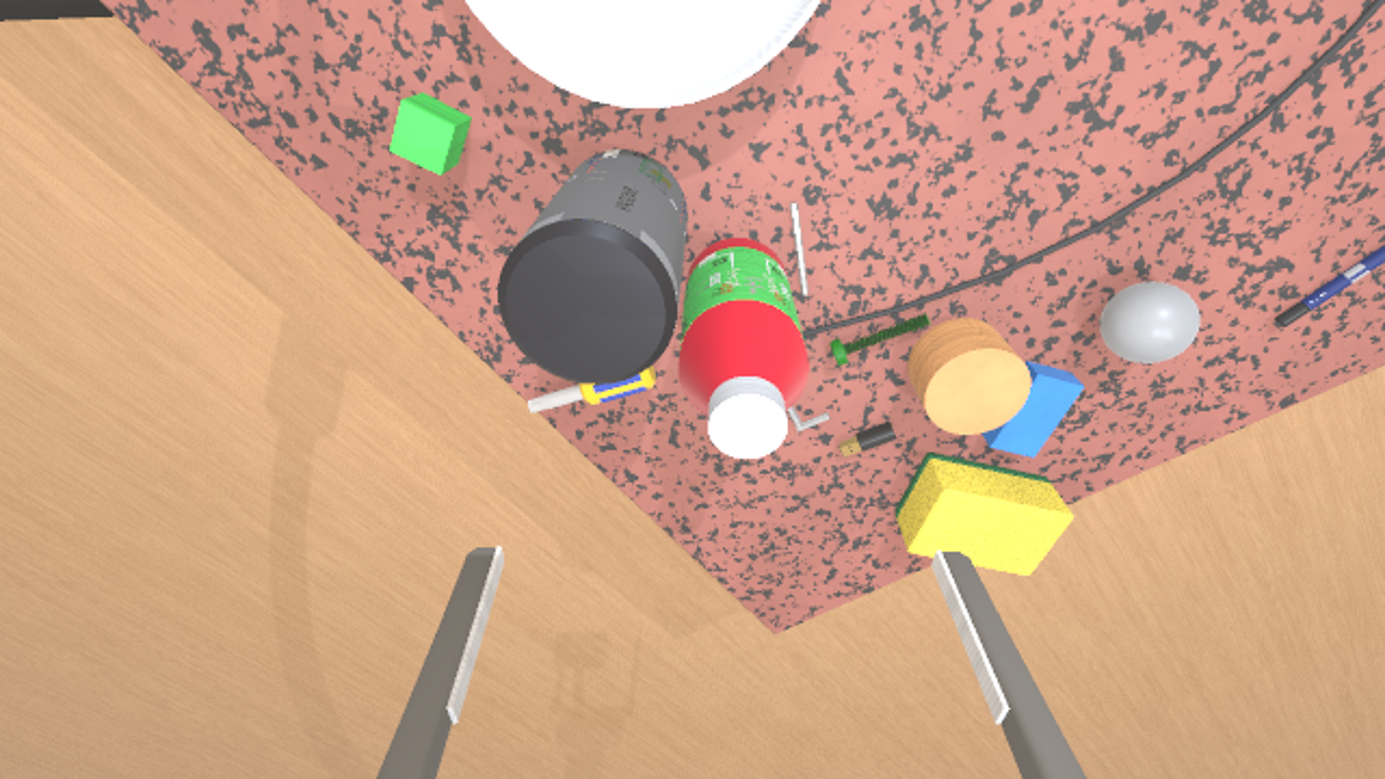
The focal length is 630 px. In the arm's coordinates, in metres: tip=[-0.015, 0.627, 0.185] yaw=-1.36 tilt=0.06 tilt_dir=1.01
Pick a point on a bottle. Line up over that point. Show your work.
Bottle: pixel (741, 347)
Where the gripper would land: (715, 218)
Offset right in the picture ≈ 0.011 m
Offset up in the picture ≈ -0.018 m
Picture right, in the arm's axes = (cos(yaw), sin(yaw)) = (cos(-1.36), sin(-1.36)) = (0.209, -0.978)
Picture up, in the arm's axes = (-sin(yaw), cos(yaw)) = (0.978, 0.209)
Move = offset right × picture right + offset up × picture up = 0.011 × (0.209, -0.978) + (-0.018) × (0.978, 0.209) = (-0.015, -0.015) m
Target = tip + move = (-0.015, 0.627) + (-0.015, -0.015) = (-0.030, 0.612) m
Distance to move = √((-0.015)² + (-0.015)²) = 0.021 m
Lined up to begin with (within 0.02 m)? 0.021 ≥ 0.02, so no
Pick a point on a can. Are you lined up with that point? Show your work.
Can: pixel (600, 271)
Where the gripper would land: (715, 218)
Offset right in the picture ≈ -0.041 m
Offset up in the picture ≈ 0.018 m, after correcting for the viewing angle (in raw pixels, the point is below the landing spot)
Picture right, in the arm's axes = (cos(yaw), sin(yaw)) = (cos(-1.36), sin(-1.36)) = (0.209, -0.978)
Picture up, in the arm's axes = (-sin(yaw), cos(yaw)) = (0.978, 0.209)
Move = offset right × picture right + offset up × picture up = -0.041 × (0.209, -0.978) + 0.018 × (0.978, 0.209) = (0.009, 0.044) m
Target = tip + move = (-0.015, 0.627) + (0.009, 0.044) = (-0.006, 0.671) m
Distance to move = √(0.009² + 0.044²) = 0.045 m
Lined up (within 0.02 m)? 0.045 ≥ 0.02, so no
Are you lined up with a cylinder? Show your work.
Cylinder: pixel (968, 377)
Where the gripper would land: (715, 218)
Offset right in the picture ≈ 0.138 m
Offset up in the picture ≈ -0.071 m
Picture right, in the arm's axes = (cos(yaw), sin(yaw)) = (cos(-1.36), sin(-1.36)) = (0.209, -0.978)
Picture up, in the arm's axes = (-sin(yaw), cos(yaw)) = (0.978, 0.209)
Move = offset right × picture right + offset up × picture up = 0.138 × (0.209, -0.978) + (-0.071) × (0.978, 0.209) = (-0.041, -0.150) m
Target = tip + move = (-0.015, 0.627) + (-0.041, -0.150) = (-0.056, 0.477) m
Distance to move = √((-0.041)² + (-0.150)²) = 0.156 m
Lined up (within 0.02 m)? 0.156 ≥ 0.02, so no
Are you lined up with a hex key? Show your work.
Hex key: pixel (810, 423)
Where the gripper would land: (715, 218)
Offset right in the picture ≈ 0.065 m
Offset up in the picture ≈ -0.125 m
Picture right, in the arm's axes = (cos(yaw), sin(yaw)) = (cos(-1.36), sin(-1.36)) = (0.209, -0.978)
Picture up, in the arm's axes = (-sin(yaw), cos(yaw)) = (0.978, 0.209)
Move = offset right × picture right + offset up × picture up = 0.065 × (0.209, -0.978) + (-0.125) × (0.978, 0.209) = (-0.109, -0.090) m
Target = tip + move = (-0.015, 0.627) + (-0.109, -0.090) = (-0.124, 0.537) m
Distance to move = √((-0.109)² + (-0.090)²) = 0.141 m
Lined up (within 0.02 m)? 0.141 ≥ 0.02, so no
